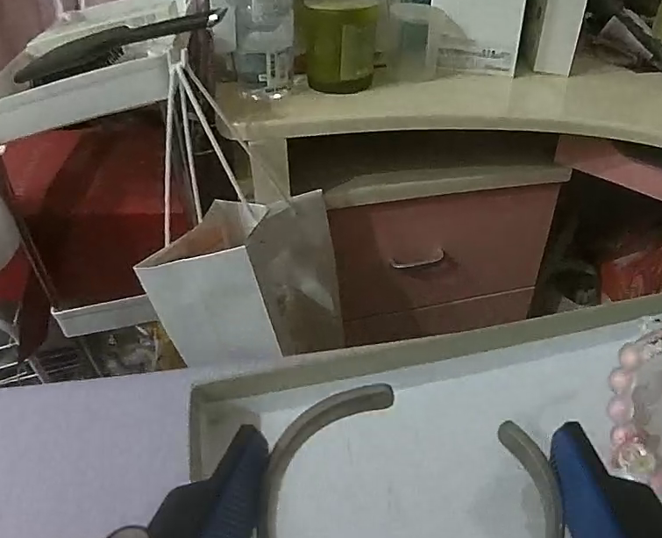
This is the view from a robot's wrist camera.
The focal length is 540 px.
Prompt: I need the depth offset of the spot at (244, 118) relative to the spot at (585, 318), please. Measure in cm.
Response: 24.0 centimetres

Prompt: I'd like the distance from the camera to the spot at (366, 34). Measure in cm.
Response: 50.8 centimetres

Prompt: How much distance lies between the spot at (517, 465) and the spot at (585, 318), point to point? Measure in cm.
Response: 8.8 centimetres

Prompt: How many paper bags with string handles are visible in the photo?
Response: There is one paper bag with string handles visible.

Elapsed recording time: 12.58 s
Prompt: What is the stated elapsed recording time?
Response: The stated elapsed recording time is 12.58 s.

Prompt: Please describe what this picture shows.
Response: The picture shows a gripper with two curved fingers over a shallow, light-coloured tray holding a pink beaded item, with a white paper bag, a cream desk with pink drawers and a shelf unit behind it.

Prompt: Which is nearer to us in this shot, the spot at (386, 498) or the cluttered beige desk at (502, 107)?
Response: the spot at (386, 498)

